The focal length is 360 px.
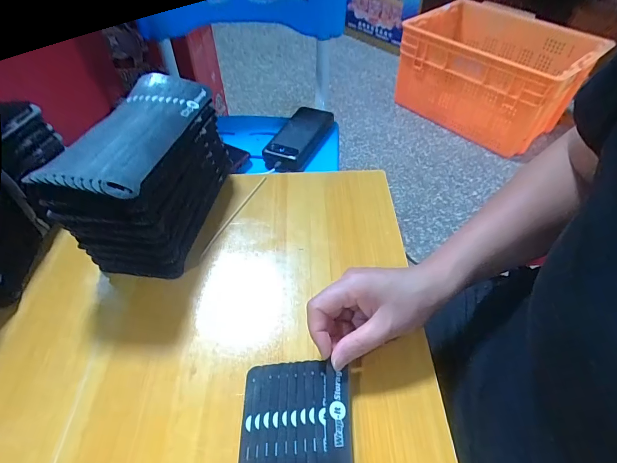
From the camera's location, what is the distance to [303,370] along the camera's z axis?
307 mm

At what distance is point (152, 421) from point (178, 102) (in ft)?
1.094

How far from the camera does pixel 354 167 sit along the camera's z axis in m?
1.440

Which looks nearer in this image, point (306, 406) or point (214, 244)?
point (306, 406)

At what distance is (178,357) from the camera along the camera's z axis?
1.072ft

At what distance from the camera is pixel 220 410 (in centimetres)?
29.5

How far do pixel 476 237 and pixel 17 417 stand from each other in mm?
424

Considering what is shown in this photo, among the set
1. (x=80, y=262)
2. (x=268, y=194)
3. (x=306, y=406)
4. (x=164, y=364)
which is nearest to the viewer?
(x=306, y=406)

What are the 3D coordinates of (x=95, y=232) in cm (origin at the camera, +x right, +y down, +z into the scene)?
(-20.0, 0.1, 34.0)

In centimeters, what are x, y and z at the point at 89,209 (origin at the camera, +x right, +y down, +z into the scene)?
(-19.0, -1.9, 31.4)

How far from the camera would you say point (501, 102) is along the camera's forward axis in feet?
5.469

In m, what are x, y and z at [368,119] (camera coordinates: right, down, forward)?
(0.324, -0.608, 1.967)

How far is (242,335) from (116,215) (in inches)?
6.06

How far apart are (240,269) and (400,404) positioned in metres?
0.200

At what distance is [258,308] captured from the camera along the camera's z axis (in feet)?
1.166

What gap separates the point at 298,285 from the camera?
0.372 metres

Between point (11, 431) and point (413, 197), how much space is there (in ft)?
3.903

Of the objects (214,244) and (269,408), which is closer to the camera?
(269,408)

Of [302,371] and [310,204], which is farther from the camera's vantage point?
[310,204]

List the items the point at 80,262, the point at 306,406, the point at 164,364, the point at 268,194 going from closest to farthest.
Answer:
1. the point at 306,406
2. the point at 164,364
3. the point at 80,262
4. the point at 268,194

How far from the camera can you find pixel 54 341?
35.0cm

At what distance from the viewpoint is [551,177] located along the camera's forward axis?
1.141 ft

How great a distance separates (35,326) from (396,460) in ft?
1.173
